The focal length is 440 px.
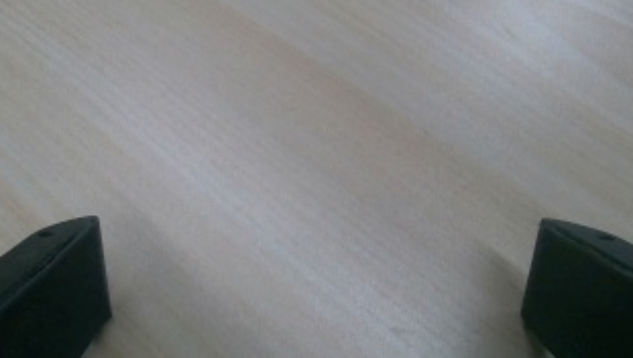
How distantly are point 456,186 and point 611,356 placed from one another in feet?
0.17

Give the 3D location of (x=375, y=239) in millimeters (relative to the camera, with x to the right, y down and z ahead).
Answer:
(13, 14, 104)

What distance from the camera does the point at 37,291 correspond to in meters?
0.06

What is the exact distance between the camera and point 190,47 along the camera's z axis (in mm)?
126

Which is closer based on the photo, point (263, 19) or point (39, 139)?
point (39, 139)

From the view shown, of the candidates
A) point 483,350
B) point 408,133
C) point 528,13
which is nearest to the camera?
point 483,350

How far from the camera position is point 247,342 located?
0.09 m

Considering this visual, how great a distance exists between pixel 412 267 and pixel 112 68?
3.77 inches

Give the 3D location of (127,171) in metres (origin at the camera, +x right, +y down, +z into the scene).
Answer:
(-0.047, -0.002, 0.106)

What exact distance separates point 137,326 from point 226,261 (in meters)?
0.02

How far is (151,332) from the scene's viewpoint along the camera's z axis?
90 mm

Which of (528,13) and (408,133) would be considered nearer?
(408,133)

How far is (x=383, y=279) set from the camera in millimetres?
101

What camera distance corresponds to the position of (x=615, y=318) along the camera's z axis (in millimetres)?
68

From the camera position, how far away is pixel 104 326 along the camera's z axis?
90 millimetres

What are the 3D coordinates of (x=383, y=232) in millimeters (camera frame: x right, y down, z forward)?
(15, 13, 105)

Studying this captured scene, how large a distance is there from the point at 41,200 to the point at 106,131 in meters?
0.02

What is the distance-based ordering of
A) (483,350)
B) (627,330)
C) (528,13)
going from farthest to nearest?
(528,13) > (483,350) > (627,330)

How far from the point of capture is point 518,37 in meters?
0.14

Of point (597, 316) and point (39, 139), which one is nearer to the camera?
point (597, 316)

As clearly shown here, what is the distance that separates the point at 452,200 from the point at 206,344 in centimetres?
6.7

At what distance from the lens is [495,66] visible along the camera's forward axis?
13.1 cm

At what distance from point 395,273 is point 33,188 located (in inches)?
3.53
